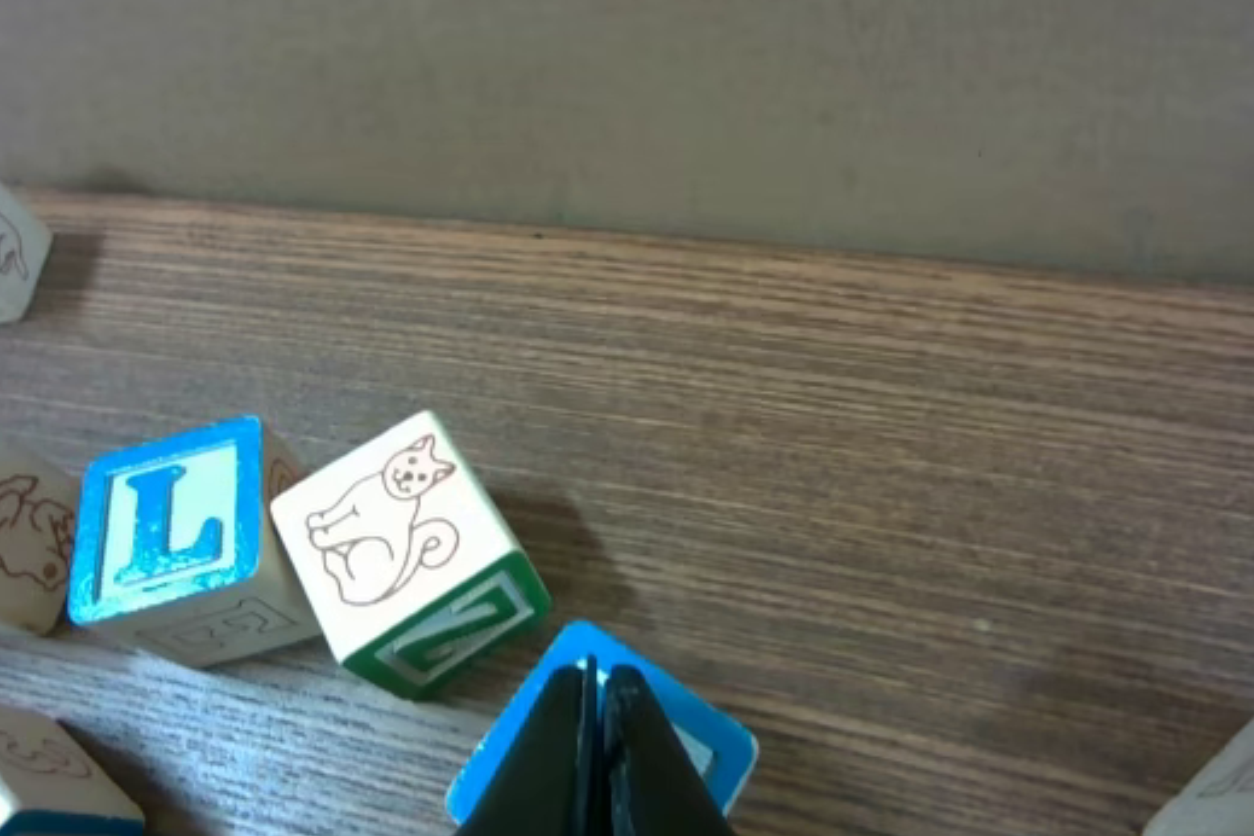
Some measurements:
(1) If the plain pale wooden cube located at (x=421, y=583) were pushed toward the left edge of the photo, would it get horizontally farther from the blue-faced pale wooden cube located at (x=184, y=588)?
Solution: no
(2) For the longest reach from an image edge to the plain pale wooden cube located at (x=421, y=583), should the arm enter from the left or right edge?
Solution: right
